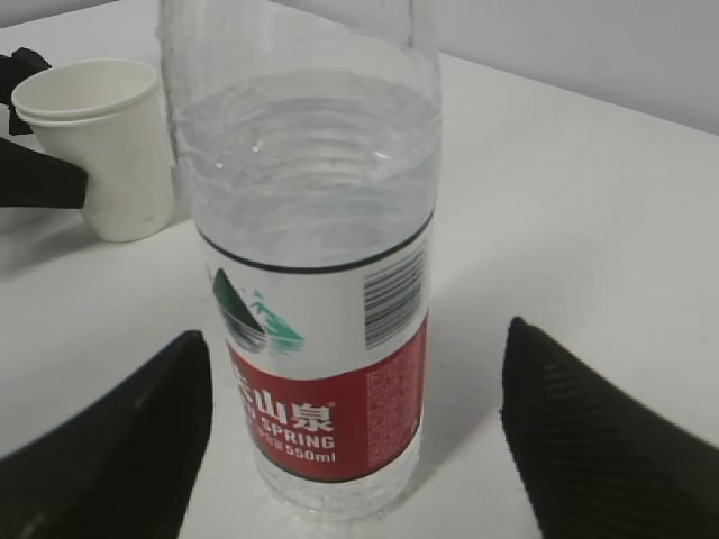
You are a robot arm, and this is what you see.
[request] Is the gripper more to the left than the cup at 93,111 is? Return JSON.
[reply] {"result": false}
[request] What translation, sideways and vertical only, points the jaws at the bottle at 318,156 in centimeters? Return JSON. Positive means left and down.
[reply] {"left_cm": 0.8, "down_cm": -4.3}
